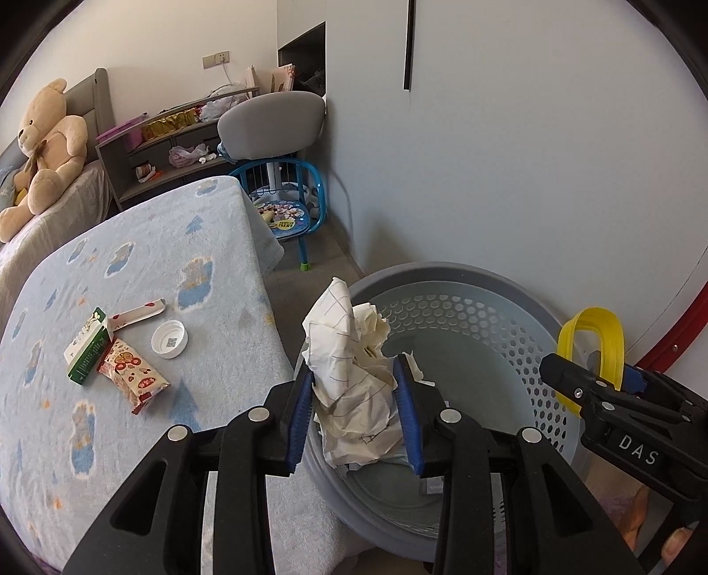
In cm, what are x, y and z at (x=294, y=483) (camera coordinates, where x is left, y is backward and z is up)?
(4.2, -15.3, -12.4)

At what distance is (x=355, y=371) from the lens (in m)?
0.098

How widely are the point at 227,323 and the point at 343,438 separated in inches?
7.57

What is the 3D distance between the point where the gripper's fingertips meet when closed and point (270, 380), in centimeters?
10.6

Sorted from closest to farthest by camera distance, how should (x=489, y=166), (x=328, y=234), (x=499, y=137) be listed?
(x=499, y=137)
(x=489, y=166)
(x=328, y=234)

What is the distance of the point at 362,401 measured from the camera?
96 millimetres

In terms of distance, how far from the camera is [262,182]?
3.476 ft

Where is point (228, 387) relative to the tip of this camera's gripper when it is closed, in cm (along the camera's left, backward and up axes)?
(10.4, -6.9, -3.5)

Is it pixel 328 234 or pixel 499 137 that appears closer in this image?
pixel 499 137

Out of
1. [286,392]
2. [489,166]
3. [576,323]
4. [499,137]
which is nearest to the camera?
[286,392]

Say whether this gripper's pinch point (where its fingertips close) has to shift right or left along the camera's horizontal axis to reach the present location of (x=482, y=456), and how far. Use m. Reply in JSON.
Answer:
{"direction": "right", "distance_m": 0.034}

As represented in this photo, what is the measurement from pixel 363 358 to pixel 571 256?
0.284 m

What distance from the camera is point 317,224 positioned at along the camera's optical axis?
84.9 cm

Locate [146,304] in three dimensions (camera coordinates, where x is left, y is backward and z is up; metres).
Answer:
(0.231, -0.237, -0.002)

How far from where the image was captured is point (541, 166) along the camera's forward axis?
9.15 inches

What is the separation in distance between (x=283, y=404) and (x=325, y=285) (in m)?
0.829

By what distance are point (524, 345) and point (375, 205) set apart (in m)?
0.533

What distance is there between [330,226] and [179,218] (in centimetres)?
77.5

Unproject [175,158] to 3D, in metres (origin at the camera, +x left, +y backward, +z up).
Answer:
(0.841, -0.935, 0.670)

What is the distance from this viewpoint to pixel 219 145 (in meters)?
0.757

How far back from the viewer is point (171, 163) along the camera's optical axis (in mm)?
1006

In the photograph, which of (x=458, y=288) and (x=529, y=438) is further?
(x=458, y=288)

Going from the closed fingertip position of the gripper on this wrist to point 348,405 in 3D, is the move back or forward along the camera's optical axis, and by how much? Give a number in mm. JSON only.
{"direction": "back", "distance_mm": 35}

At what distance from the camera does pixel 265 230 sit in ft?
1.819

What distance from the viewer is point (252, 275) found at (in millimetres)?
288

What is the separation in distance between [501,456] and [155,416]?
248mm

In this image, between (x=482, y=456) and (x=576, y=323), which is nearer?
(x=482, y=456)
